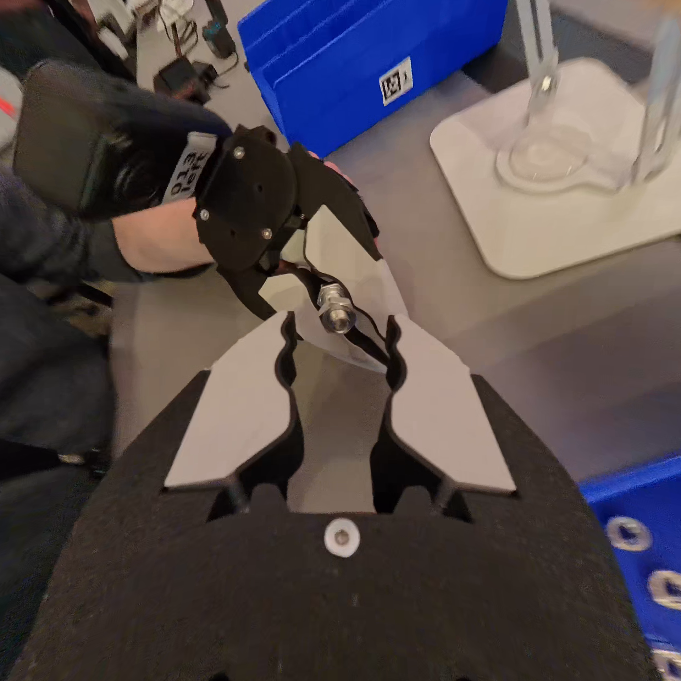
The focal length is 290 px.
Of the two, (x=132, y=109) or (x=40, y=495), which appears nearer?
(x=132, y=109)

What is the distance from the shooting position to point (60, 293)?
1.452 ft

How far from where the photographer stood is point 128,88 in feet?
0.321

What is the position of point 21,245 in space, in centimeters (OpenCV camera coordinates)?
(-32.2, -9.6, 28.8)

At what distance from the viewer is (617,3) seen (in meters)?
0.309

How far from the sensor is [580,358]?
0.683ft

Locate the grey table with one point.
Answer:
[479,350]

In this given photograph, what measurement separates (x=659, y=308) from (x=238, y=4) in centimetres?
126.8

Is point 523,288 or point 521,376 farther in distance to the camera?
point 523,288

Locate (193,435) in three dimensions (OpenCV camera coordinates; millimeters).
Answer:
(-36, 23, 70)

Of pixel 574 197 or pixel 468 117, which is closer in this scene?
pixel 574 197

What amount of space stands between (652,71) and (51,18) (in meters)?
1.922

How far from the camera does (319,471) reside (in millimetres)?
242

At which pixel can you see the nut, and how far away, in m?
(337, 320), 0.135 m

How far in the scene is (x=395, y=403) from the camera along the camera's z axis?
80 mm

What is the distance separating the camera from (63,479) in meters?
0.263

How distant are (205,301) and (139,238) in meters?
0.094

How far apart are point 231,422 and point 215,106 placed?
2.371 feet

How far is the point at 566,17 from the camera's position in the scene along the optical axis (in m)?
0.327
